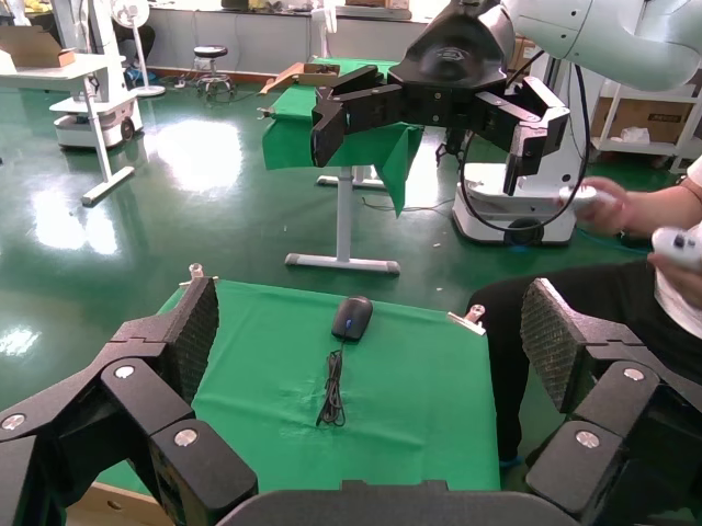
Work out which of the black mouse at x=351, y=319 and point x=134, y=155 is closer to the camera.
the black mouse at x=351, y=319

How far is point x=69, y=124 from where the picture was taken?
3.77 m

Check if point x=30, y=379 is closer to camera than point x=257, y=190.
yep

